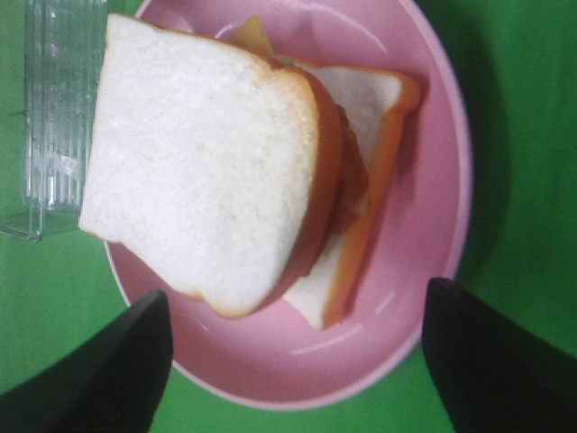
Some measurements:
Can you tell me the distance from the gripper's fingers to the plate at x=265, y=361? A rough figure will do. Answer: around 11cm
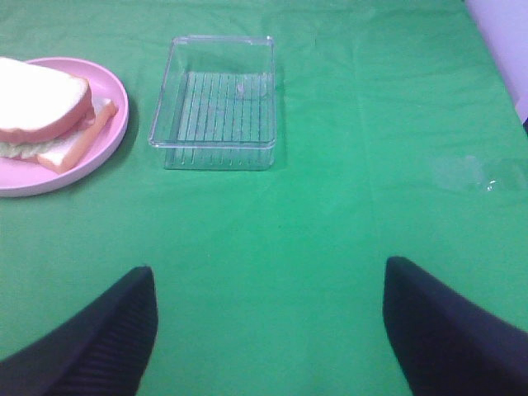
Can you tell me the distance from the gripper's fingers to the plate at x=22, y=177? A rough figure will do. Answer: around 41cm
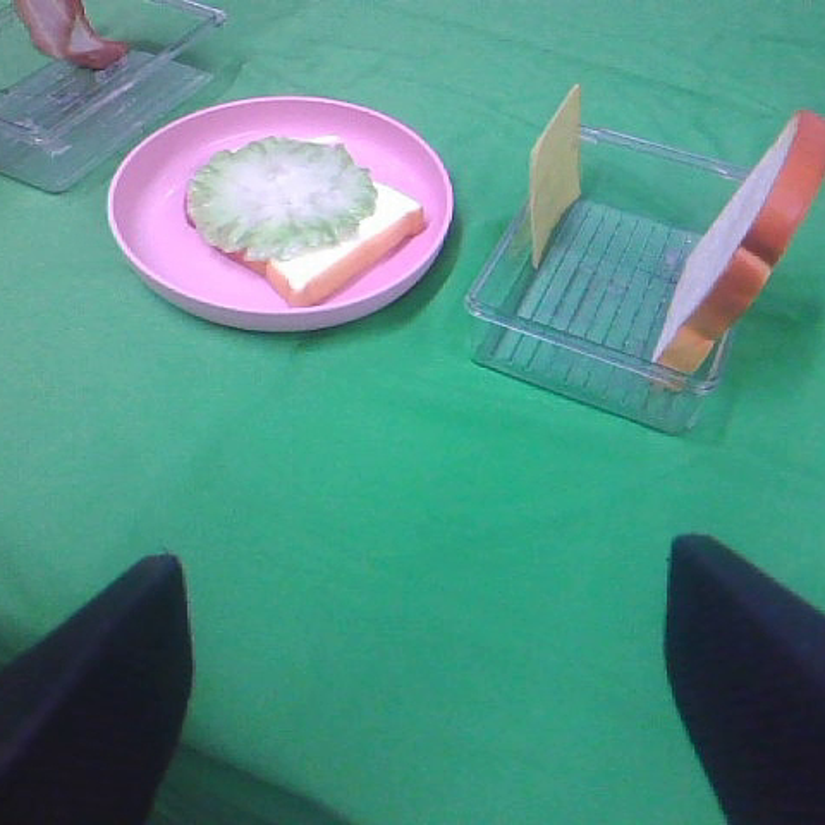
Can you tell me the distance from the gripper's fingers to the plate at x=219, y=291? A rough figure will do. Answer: around 40cm
